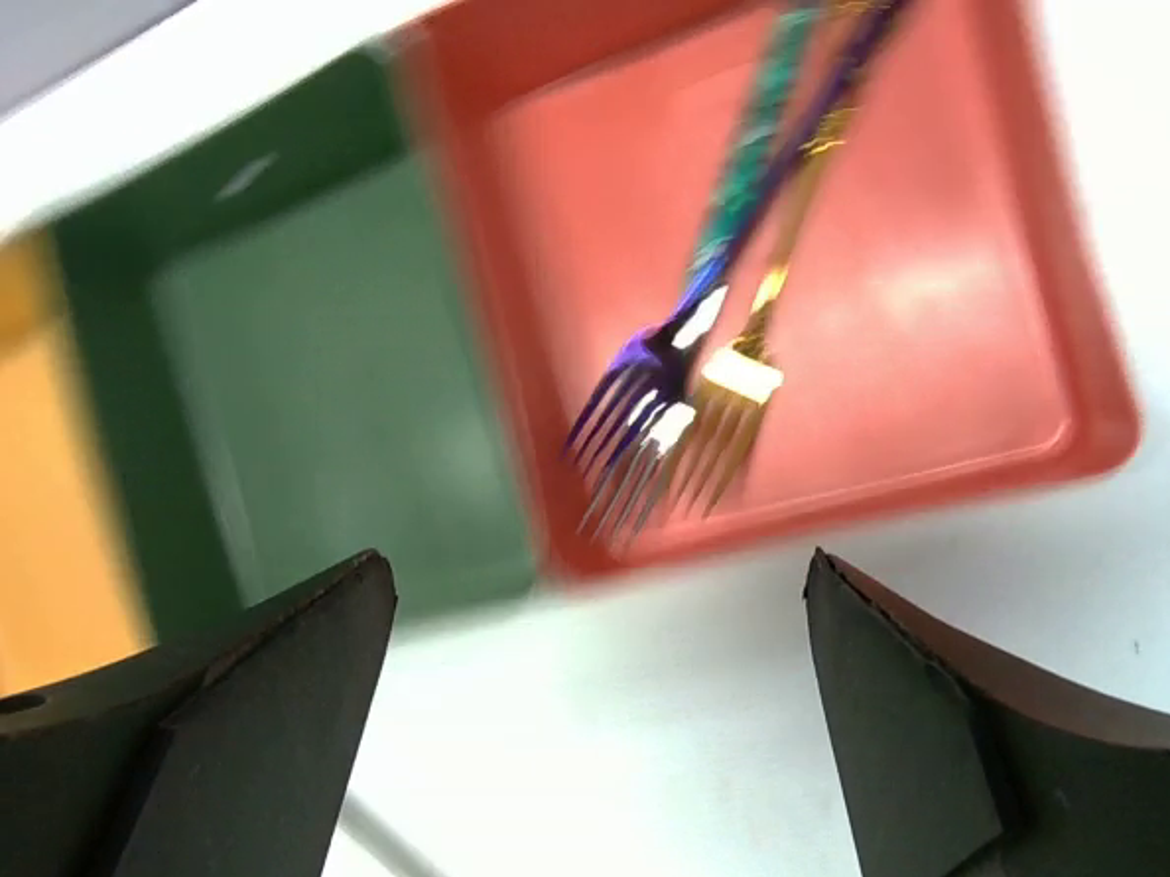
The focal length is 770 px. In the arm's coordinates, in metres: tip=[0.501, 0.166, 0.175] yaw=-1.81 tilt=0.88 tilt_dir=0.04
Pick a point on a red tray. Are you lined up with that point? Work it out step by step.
Red tray: at (942, 345)
Spot straight below the gripper: (745, 509)
Gap right in the image ≈ 0.070 m
Gap up in the image ≈ 0.061 m
Image right, in the arm's axes = (cos(yaw), sin(yaw)) = (cos(-1.81), sin(-1.81)) = (-0.237, -0.972)
Image up, in the arm's axes = (-sin(yaw), cos(yaw)) = (0.972, -0.237)
Move = gap right × image right + gap up × image up = 0.070 × (-0.237, -0.972) + 0.061 × (0.972, -0.237) = (0.043, -0.082) m
Goal = tip + move = (0.501, 0.166) + (0.043, -0.082) = (0.544, 0.084) m
Distance to move = √(0.043² + (-0.082)²) = 0.093 m
Lined up (within 0.02 m)? 0.093 ≥ 0.02, so no
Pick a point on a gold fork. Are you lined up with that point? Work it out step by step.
Gold fork: at (737, 383)
Spot straight below the gripper: (745, 509)
Gap right in the image ≈ -0.004 m
Gap up in the image ≈ 0.049 m
Image right, in the arm's axes = (cos(yaw), sin(yaw)) = (cos(-1.81), sin(-1.81)) = (-0.237, -0.972)
Image up, in the arm's axes = (-sin(yaw), cos(yaw)) = (0.972, -0.237)
Move = gap right × image right + gap up × image up = -0.004 × (-0.237, -0.972) + 0.049 × (0.972, -0.237) = (0.049, -0.008) m
Goal = tip + move = (0.501, 0.166) + (0.049, -0.008) = (0.550, 0.158) m
Distance to move = √(0.049² + (-0.008)²) = 0.050 m
Lined up (within 0.02 m)? 0.050 ≥ 0.02, so no
